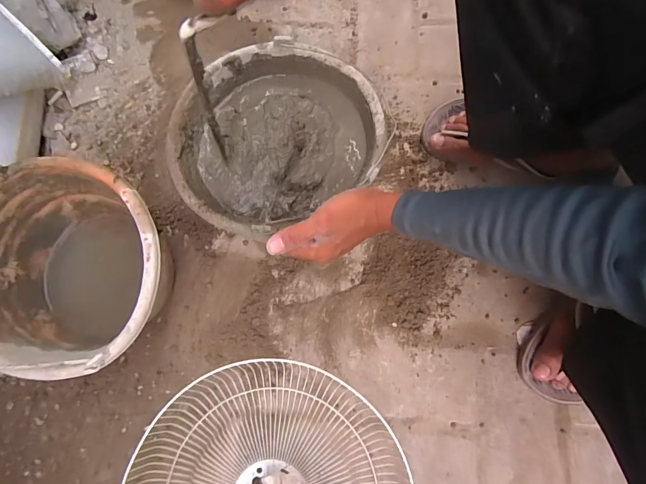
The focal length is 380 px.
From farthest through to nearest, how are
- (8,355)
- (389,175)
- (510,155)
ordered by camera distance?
(389,175) > (510,155) > (8,355)

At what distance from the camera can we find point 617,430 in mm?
315

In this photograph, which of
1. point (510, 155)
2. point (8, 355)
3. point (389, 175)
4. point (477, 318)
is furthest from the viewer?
point (389, 175)

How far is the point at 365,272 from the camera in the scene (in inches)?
21.92

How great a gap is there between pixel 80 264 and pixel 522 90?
60.4 cm

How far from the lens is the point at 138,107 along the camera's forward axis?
2.076ft

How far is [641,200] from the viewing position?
26.3 centimetres

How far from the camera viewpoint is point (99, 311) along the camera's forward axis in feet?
1.78

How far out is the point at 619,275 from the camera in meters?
0.26

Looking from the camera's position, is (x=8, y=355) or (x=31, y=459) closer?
(x=8, y=355)

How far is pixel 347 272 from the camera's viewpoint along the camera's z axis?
1.862 feet

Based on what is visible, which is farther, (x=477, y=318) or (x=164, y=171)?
(x=164, y=171)

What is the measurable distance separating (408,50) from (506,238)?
0.45m

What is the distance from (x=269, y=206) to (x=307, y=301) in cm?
15.6

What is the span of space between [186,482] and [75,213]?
0.39 metres

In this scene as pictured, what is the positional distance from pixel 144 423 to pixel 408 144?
55.9 cm

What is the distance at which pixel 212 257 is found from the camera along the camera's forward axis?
56.6 cm

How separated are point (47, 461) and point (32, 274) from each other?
0.25m

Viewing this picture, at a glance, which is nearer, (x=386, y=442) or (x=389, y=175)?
(x=386, y=442)

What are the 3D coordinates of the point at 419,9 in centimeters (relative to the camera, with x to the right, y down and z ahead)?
(16.7, -40.0, 65.0)

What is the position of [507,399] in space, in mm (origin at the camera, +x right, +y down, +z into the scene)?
(249, 213, 511)

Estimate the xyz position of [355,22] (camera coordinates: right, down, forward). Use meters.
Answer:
(0.056, -0.377, 0.651)

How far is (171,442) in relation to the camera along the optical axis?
0.50 m
